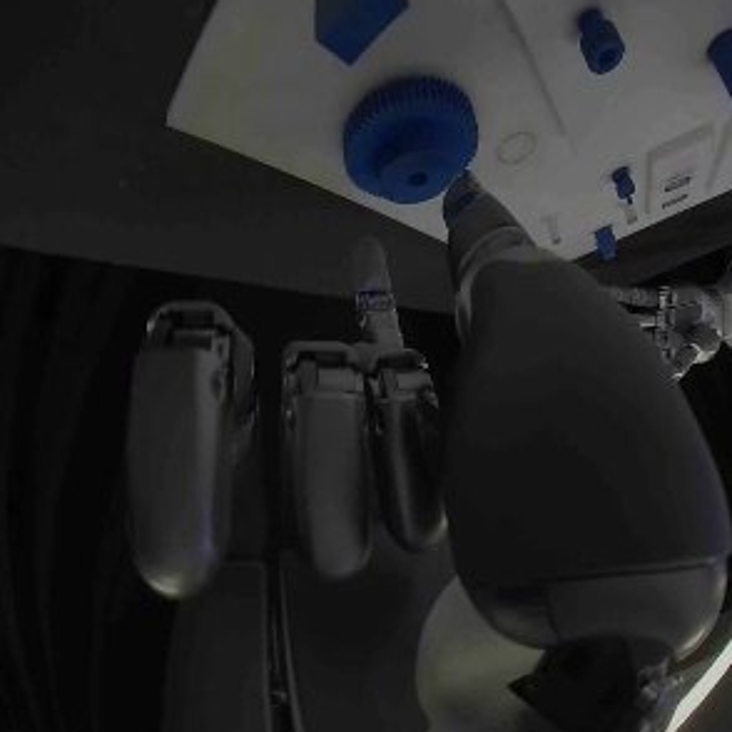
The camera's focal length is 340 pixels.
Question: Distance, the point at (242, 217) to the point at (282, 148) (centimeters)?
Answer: 6.1 cm

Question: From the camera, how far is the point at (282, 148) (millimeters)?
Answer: 137 mm

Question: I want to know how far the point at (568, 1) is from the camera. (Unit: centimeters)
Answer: 6.0 cm

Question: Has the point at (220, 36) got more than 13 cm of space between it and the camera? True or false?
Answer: false

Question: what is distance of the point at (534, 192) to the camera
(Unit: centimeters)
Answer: 19.2 cm

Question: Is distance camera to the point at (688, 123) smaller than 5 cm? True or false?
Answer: false

